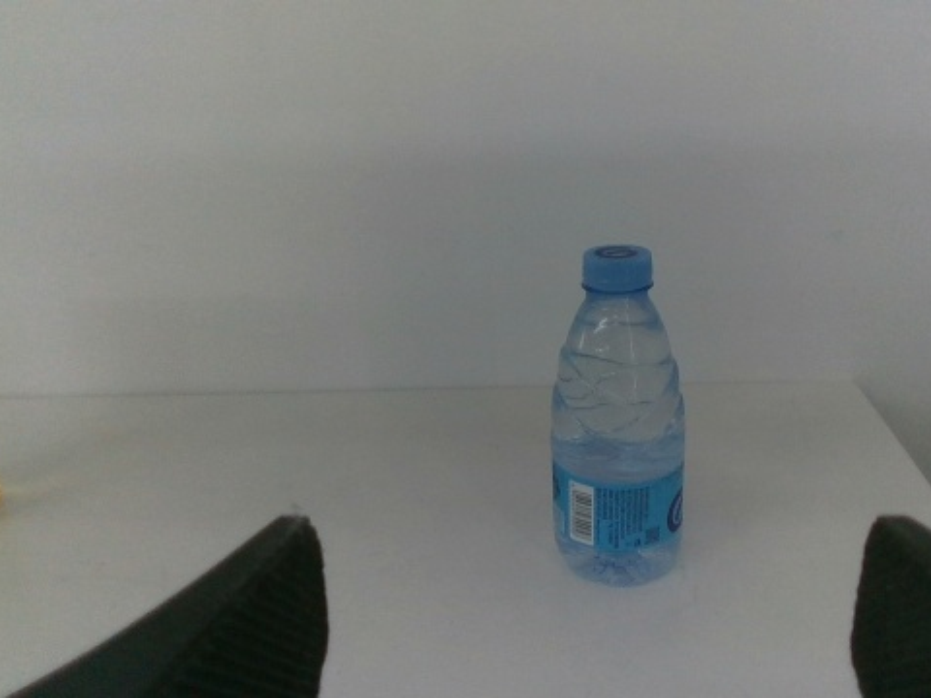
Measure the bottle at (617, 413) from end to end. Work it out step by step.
Physical span ≈ 16.2 cm
Endpoints: (617, 245), (617, 584)
Apparent span = 584 − 245 = 339 px
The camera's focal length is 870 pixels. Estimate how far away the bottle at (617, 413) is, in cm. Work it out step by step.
Distance = focal length × physical span ÷ apparent span = 870 × 16.2 ÷ 339 = 41.6 cm
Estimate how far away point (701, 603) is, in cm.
41.0
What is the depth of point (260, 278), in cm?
61.6
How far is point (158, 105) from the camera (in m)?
0.570
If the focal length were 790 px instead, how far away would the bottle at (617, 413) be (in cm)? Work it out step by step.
Distance = focal length × physical span ÷ apparent span = 790 × 16.2 ÷ 339 = 37.8 cm
